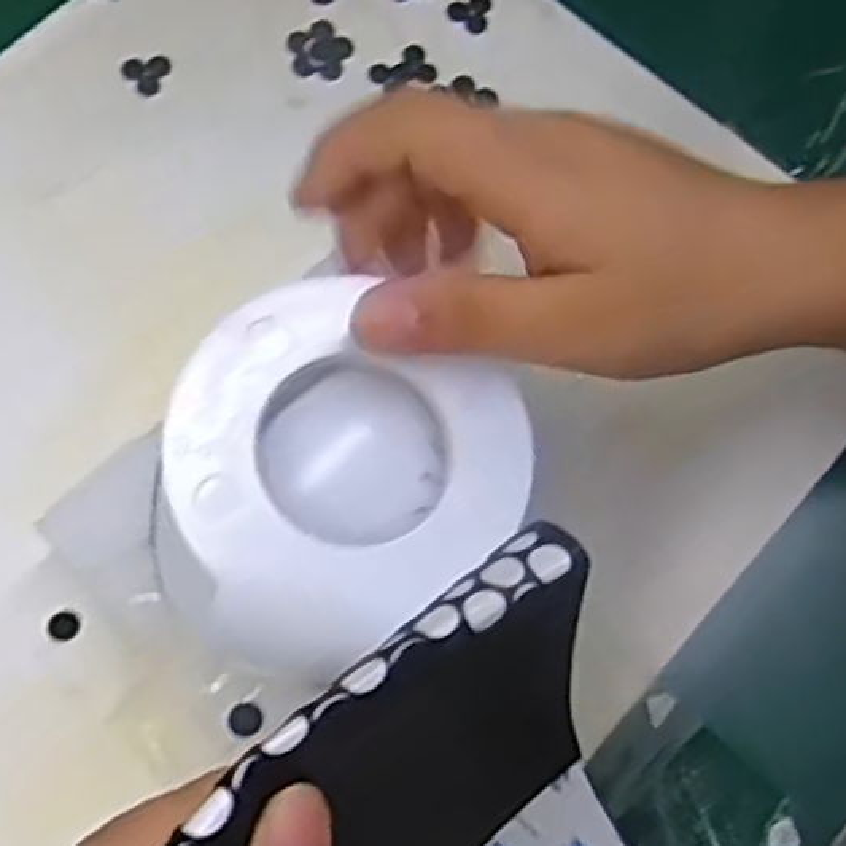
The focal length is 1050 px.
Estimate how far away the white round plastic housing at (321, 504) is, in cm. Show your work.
Edge pixels: (326, 277), (326, 682)
Real size: about 10.1 cm
Size in the image = 682 - 277 = 405 px
Distance from the camera = focal length * real size / size in the image = 1050 * 10.1 / 405 = 26.2 cm
